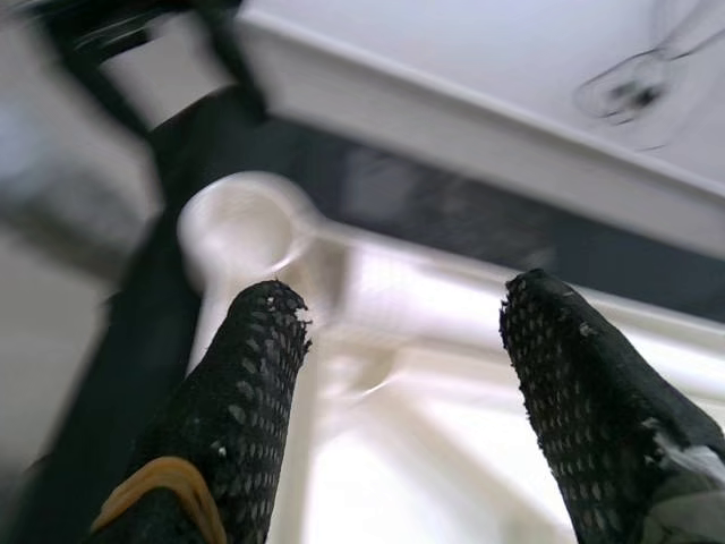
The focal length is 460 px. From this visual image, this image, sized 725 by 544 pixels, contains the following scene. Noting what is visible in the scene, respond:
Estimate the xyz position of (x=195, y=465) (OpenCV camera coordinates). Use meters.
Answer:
(-0.021, 0.025, 0.056)

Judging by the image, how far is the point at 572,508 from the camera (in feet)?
0.23

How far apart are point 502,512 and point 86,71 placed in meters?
0.28

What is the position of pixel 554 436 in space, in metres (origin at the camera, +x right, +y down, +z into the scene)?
(0.032, 0.029, 0.075)

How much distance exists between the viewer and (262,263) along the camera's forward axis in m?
0.23

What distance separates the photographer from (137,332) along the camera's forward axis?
0.718ft

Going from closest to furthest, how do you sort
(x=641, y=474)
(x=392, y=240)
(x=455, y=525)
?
(x=641, y=474), (x=455, y=525), (x=392, y=240)

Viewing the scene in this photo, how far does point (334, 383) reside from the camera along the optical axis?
0.700 feet

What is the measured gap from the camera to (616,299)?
1.040 ft

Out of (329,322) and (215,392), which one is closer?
(215,392)

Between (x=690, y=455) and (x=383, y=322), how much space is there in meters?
0.17

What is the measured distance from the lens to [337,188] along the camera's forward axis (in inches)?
11.86

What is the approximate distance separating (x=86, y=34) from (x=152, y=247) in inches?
4.06

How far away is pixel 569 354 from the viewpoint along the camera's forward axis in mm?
73

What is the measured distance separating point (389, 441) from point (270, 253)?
0.11 m

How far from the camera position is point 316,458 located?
196mm

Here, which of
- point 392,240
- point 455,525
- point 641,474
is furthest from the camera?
point 392,240

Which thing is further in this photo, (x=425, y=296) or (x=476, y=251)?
(x=476, y=251)

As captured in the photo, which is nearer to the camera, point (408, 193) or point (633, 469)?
point (633, 469)

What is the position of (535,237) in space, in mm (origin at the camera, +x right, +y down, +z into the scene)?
(129, -20, 339)

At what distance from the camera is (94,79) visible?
201mm

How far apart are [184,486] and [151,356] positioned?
178mm

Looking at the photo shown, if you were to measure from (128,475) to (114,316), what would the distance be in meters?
0.19
